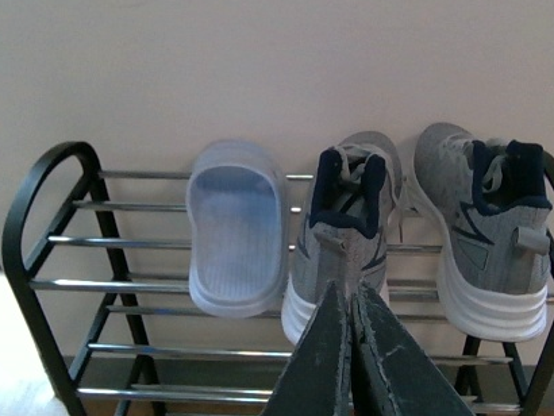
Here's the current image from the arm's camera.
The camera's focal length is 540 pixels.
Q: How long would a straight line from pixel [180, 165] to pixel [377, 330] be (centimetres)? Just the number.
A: 58.6
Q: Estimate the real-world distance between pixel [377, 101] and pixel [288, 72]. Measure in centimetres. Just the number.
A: 10.3
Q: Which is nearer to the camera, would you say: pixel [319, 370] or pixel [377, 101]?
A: pixel [319, 370]
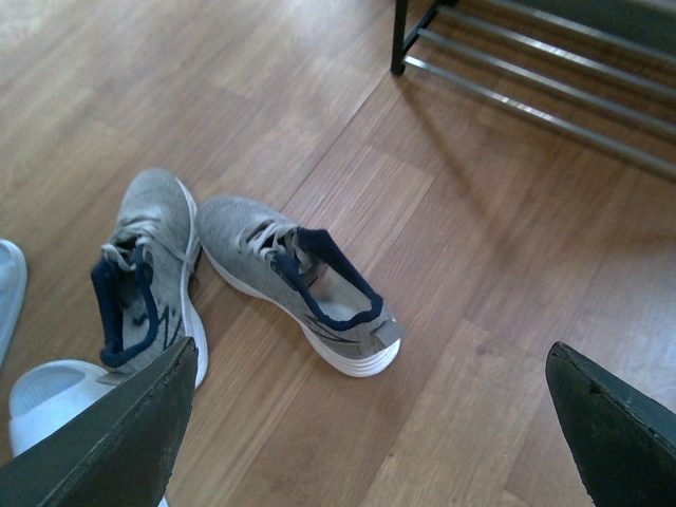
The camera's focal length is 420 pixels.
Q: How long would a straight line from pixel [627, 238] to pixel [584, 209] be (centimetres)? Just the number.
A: 5.5
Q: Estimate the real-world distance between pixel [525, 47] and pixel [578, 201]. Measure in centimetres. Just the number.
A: 25.6
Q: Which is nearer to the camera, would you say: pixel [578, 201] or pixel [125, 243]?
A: pixel [125, 243]
